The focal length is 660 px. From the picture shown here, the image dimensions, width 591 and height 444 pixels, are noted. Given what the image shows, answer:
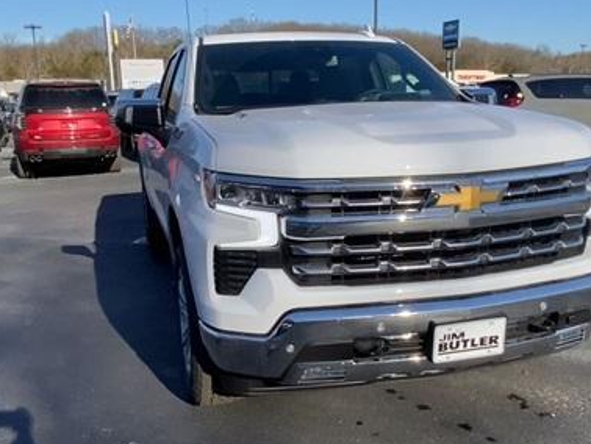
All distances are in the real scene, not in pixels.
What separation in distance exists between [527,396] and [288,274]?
1582 mm

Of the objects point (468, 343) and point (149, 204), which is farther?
point (149, 204)

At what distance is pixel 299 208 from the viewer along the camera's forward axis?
2.52 metres

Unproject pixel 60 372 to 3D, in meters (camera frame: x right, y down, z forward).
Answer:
(-1.32, 0.85, 3.91)

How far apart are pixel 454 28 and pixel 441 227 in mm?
21419

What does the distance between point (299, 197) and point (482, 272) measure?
82 cm

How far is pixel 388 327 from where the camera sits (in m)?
2.48

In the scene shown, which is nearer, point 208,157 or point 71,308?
point 208,157

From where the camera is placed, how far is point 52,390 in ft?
12.1

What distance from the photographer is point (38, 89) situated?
499 inches

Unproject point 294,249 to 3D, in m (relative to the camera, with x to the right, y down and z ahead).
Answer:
(0.00, 0.10, 2.53)

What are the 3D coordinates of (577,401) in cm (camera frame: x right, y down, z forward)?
(142, 91, 320)

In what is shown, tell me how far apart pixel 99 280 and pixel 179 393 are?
7.95 feet

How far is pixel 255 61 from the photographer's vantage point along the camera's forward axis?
4.09 meters

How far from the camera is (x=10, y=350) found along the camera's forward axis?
14.0 ft

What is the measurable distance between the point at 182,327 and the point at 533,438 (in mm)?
1819

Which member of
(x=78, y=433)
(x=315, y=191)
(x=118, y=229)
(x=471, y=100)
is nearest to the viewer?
(x=315, y=191)

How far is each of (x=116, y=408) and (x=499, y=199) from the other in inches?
85.3

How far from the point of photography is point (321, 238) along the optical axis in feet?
8.21

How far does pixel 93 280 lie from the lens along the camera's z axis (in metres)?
5.74

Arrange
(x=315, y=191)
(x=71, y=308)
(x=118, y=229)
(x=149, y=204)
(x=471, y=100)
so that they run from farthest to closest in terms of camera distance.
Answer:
(x=118, y=229), (x=149, y=204), (x=71, y=308), (x=471, y=100), (x=315, y=191)

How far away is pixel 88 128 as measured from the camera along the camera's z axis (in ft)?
41.3

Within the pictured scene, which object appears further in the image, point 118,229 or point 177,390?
point 118,229
